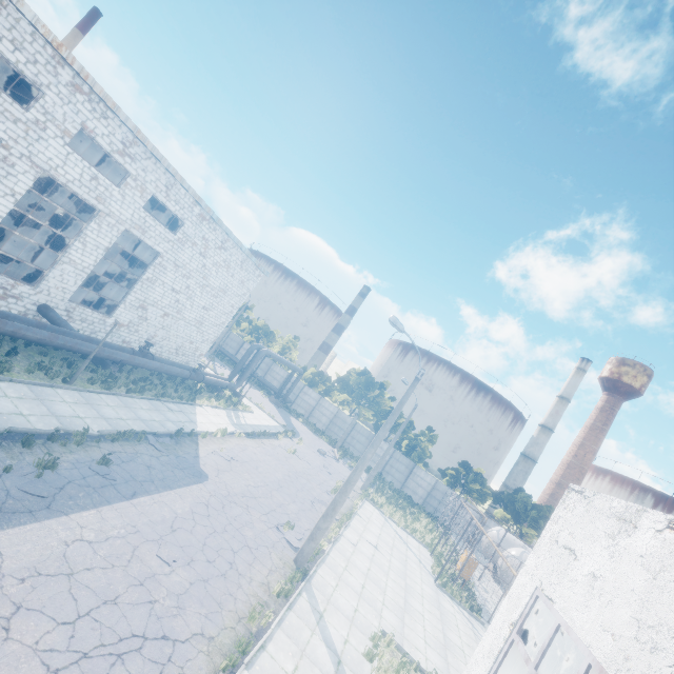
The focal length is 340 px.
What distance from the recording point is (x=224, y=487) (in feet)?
48.6

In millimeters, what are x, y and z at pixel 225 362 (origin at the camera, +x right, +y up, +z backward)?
(-14867, -3452, -45094)

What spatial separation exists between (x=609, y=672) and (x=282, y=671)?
698 cm

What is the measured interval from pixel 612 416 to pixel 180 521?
80.8 m

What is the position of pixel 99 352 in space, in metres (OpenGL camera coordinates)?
(-11.84, -0.76, -16.80)

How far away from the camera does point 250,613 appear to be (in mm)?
8875

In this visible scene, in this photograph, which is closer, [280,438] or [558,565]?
[558,565]

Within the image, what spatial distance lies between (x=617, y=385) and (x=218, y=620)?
268 feet

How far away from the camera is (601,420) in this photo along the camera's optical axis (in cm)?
6569

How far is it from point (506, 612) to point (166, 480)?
1160 centimetres

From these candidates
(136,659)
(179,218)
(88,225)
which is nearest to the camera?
(136,659)

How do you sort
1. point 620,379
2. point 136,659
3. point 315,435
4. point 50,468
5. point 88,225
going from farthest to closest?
point 620,379, point 315,435, point 88,225, point 50,468, point 136,659

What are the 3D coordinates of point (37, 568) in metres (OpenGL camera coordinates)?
(-6.13, -4.73, -6.90)

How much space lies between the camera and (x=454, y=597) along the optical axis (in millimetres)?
19844

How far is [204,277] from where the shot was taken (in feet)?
85.7

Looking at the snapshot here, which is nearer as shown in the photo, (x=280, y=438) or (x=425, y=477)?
(x=280, y=438)

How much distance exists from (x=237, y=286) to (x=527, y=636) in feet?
91.8

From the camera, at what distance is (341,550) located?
53.6 ft

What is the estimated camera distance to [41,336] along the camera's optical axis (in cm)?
1417

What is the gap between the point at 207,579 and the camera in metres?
9.44

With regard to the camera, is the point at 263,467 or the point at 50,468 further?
the point at 263,467

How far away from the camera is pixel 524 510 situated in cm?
4009

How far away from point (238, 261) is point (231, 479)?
1833 cm
